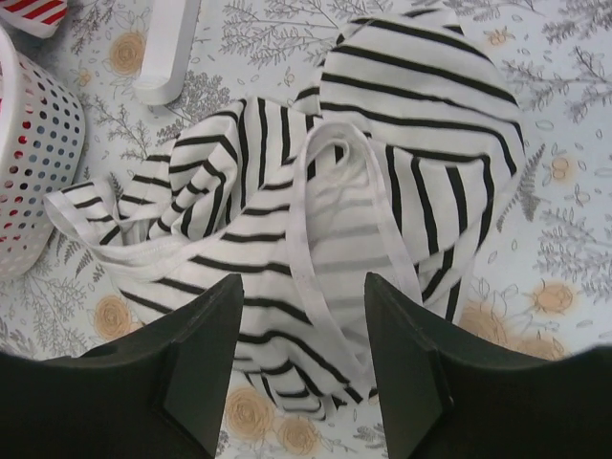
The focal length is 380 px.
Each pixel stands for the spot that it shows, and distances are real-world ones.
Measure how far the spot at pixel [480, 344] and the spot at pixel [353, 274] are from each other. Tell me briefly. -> Looks like 10.9 cm.
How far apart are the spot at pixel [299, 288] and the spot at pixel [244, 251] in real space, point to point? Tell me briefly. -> That's roughly 4.6 cm.
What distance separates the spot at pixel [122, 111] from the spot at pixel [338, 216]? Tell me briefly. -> Around 24.8 cm.
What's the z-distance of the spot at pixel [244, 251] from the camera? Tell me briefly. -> Around 21.3 cm.
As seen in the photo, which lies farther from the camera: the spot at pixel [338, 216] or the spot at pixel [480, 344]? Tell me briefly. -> I'd go with the spot at pixel [338, 216].
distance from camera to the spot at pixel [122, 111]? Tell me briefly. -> Somewhere near 33.5 cm.
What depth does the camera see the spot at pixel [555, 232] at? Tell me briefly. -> The depth is 23.3 cm.
